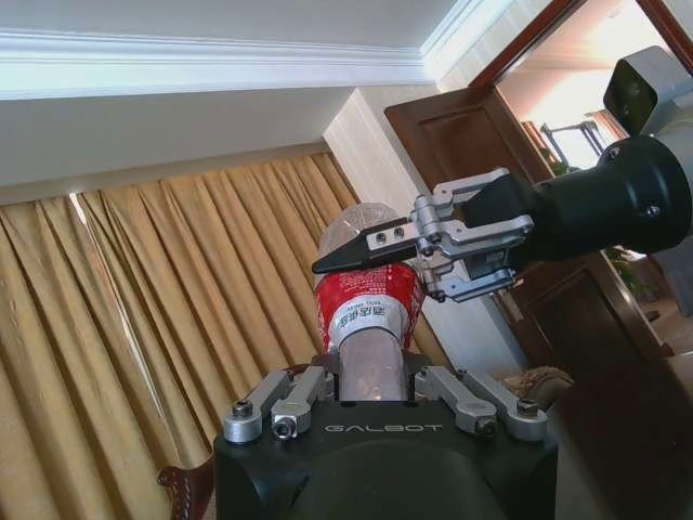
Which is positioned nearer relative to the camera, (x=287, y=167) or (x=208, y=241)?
(x=208, y=241)

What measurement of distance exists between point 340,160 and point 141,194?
1.164 m

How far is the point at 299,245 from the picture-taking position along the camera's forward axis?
2.773 meters

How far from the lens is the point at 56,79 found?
1485 mm

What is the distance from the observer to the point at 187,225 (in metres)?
2.445

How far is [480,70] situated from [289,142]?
4.113ft

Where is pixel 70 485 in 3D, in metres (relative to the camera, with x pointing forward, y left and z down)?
(1.704, 1.114, 0.887)

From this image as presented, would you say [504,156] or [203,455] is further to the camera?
[504,156]

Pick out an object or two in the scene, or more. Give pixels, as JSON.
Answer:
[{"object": "red label", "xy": [368, 298]}]

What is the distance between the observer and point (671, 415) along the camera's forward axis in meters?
0.526

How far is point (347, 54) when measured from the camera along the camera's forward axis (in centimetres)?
242.4

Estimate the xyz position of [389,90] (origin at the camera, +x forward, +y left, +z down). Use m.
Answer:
(2.506, -0.244, -1.030)

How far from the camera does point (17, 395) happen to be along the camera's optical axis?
1731mm

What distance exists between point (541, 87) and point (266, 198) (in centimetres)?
190.7

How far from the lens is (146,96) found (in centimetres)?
166.6

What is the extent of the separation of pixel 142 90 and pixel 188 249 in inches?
37.47

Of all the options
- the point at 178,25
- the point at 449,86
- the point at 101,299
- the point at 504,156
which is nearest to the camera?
the point at 178,25

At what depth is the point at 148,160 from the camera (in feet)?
6.875
